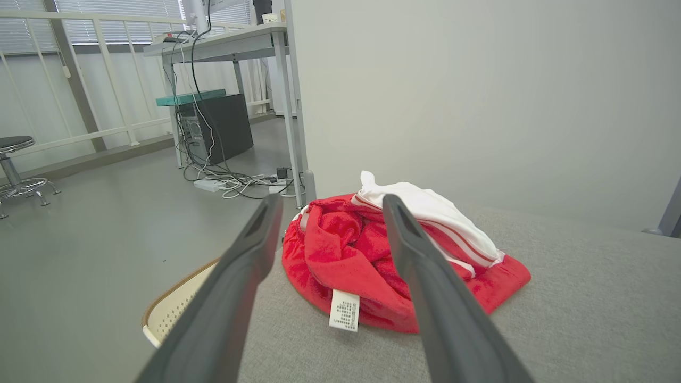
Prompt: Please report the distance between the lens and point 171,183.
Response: 1.711 meters.

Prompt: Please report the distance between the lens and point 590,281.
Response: 0.269 meters.

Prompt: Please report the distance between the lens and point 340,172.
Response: 0.930 meters.

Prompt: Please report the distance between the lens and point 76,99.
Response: 1.810 meters.

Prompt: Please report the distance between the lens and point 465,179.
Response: 0.719 meters.

